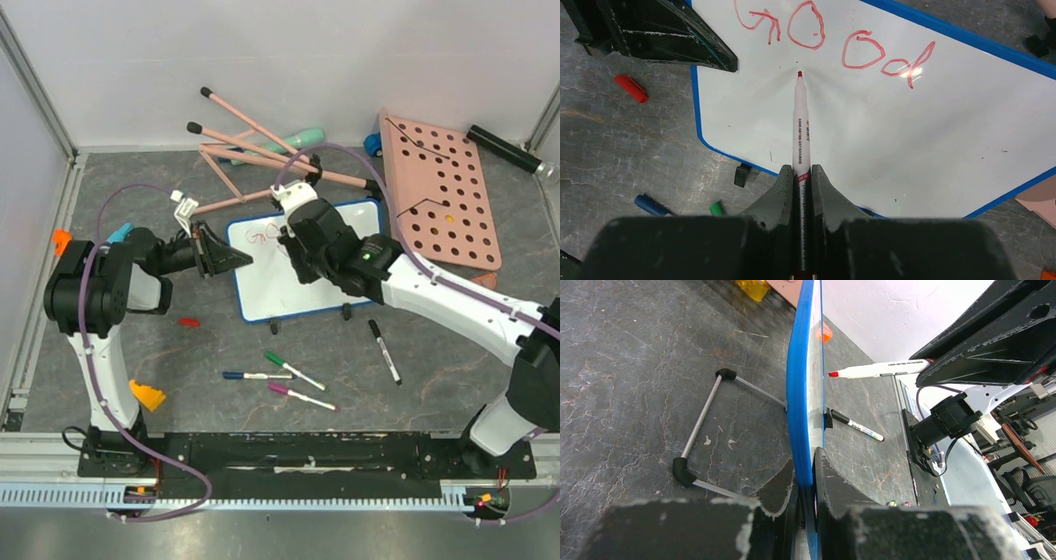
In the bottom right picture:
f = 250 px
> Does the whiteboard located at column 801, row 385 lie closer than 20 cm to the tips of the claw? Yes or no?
Yes
